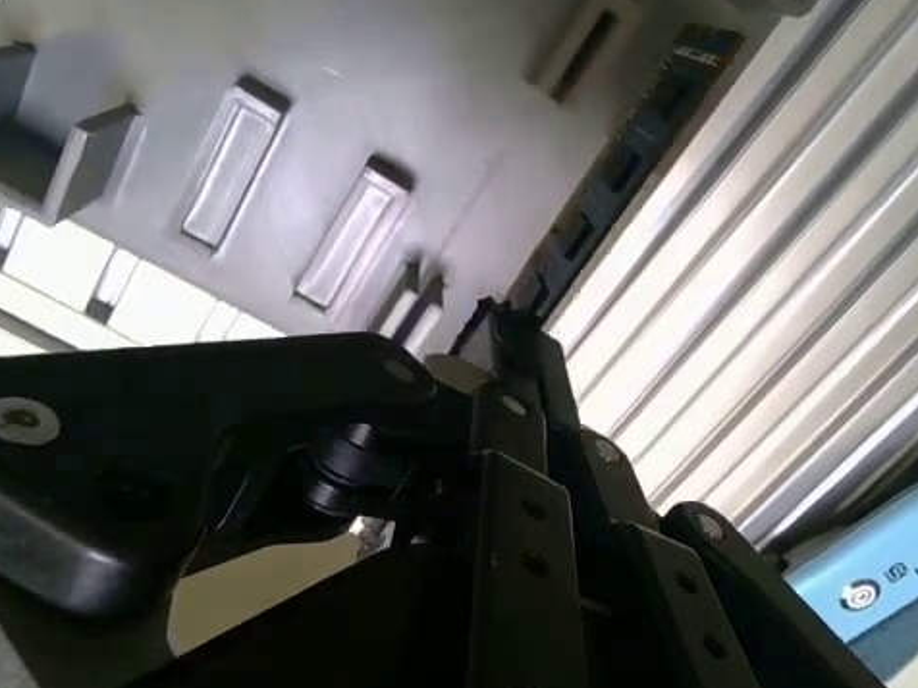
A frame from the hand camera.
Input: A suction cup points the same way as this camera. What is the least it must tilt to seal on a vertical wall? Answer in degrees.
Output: approximately 64 deg
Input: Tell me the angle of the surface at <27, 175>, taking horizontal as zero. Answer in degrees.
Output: approximately 85 deg
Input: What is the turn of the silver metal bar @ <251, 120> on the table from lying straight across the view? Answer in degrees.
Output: approximately 58 deg
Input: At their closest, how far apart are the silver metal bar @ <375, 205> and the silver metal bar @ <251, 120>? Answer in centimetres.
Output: approximately 3cm
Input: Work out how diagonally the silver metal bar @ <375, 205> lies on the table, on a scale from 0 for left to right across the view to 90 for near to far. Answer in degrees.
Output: approximately 58 deg
